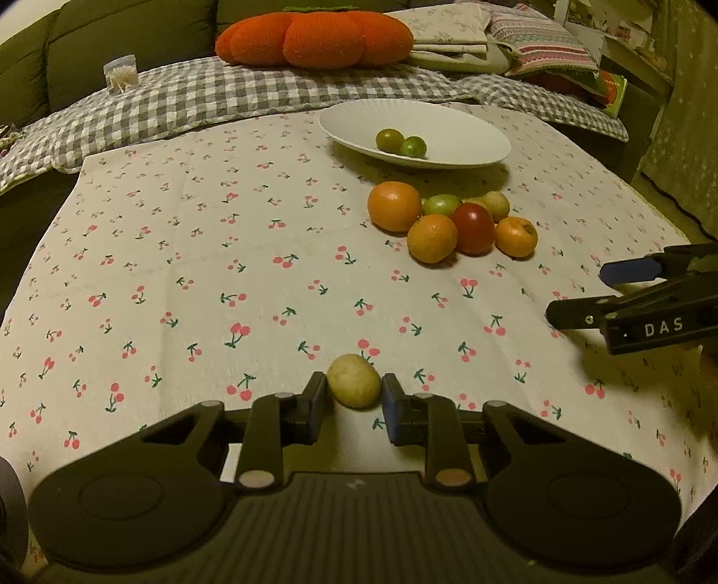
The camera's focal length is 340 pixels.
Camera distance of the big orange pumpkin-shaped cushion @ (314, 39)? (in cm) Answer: 38.1cm
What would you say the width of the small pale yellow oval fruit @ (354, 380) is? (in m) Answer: 0.023m
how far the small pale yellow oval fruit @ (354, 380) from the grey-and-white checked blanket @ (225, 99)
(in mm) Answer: 456mm
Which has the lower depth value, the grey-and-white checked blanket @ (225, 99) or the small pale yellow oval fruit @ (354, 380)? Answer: the small pale yellow oval fruit
